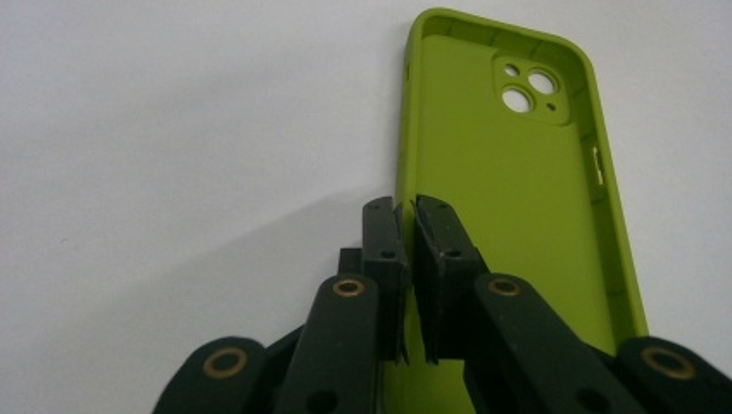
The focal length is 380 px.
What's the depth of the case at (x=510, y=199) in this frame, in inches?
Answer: 4.9 inches
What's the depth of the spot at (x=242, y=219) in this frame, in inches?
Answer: 4.4 inches
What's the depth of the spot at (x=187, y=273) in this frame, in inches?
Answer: 4.0 inches
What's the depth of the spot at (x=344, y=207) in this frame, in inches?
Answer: 4.7 inches
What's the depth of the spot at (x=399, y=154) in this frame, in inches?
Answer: 4.8 inches
